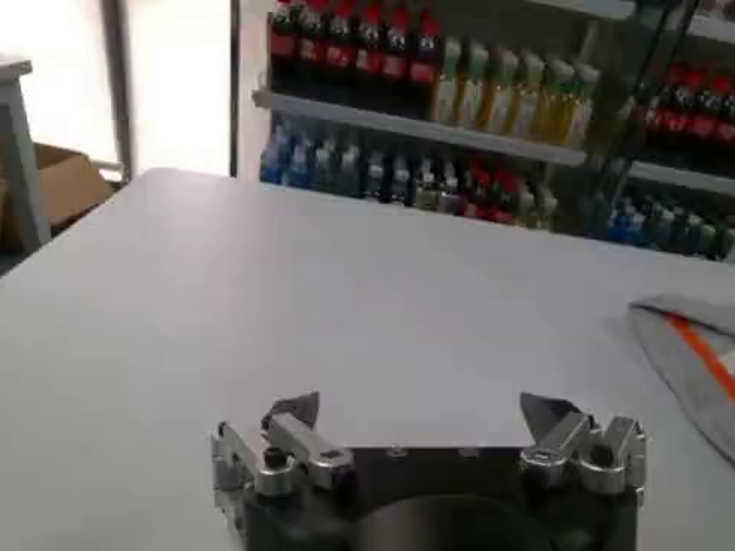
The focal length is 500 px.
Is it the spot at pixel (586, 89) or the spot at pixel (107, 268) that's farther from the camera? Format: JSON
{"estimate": "spot at pixel (586, 89)"}

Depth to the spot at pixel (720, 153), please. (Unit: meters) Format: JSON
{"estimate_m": 1.30}

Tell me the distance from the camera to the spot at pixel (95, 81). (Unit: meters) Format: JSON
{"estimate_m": 1.97}

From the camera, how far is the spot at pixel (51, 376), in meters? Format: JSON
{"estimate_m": 0.31}

